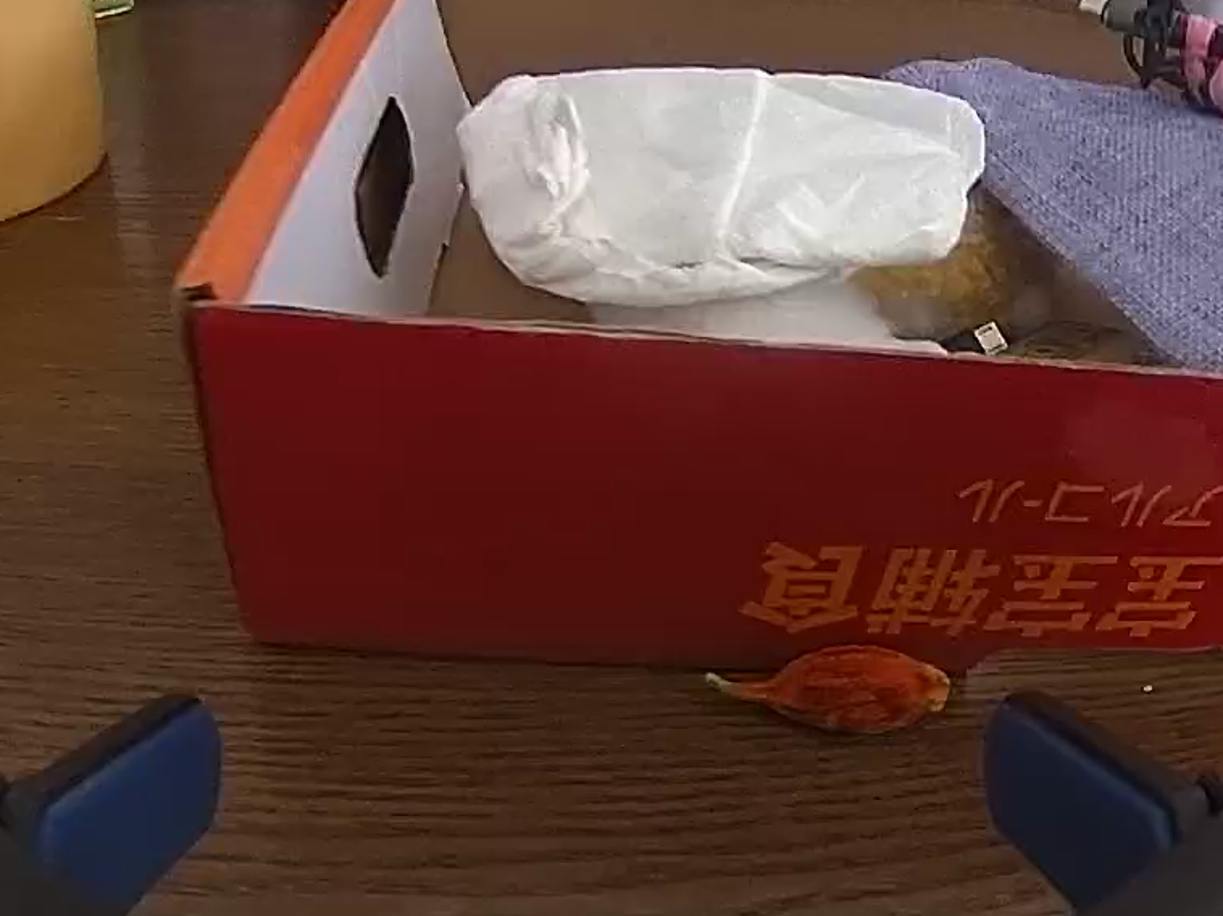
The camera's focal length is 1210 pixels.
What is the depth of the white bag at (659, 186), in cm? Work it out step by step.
True size ≈ 10.0 cm
Opposite edges: (470, 192), (976, 178)
Size in pixels = √((976 - 470)² + (192 - 178)²) = 506 px
Distance from the camera = focal length · true size / size in pixels = 1210 · 10.0 / 506 = 23.9 cm
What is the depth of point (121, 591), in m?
0.21
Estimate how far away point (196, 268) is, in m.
0.17
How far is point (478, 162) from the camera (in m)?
0.25
